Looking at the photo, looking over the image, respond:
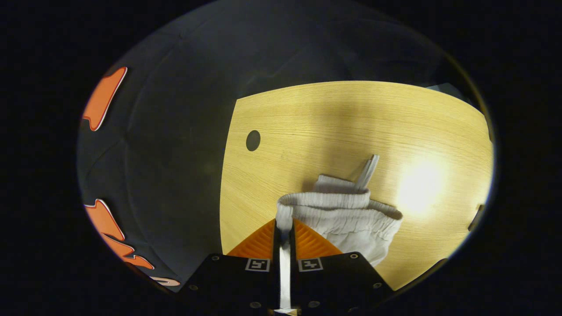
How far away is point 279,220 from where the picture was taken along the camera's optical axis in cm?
13.2

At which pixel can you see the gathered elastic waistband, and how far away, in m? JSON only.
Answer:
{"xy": [346, 213], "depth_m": 0.170}

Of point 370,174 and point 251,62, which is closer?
point 370,174

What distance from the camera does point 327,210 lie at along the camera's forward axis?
175 mm

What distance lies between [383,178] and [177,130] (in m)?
0.433

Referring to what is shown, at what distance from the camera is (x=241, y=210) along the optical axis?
36.5 cm

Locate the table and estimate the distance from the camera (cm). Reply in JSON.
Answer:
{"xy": [333, 123], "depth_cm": 20.5}

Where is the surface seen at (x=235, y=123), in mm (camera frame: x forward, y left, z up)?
(380, 121, 154)

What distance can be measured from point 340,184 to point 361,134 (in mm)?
89

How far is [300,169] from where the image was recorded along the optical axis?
248 millimetres

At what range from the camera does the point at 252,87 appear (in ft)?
1.249

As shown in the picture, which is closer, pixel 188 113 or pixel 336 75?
pixel 188 113

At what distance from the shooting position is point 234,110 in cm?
38.6

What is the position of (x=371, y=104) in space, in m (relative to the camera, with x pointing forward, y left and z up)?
(0.160, -0.138, 0.114)

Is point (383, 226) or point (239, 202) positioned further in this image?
point (239, 202)

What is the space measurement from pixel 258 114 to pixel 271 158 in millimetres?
130

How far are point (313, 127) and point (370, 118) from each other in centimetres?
9.8

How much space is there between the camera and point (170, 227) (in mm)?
325

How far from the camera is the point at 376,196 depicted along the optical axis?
0.544ft
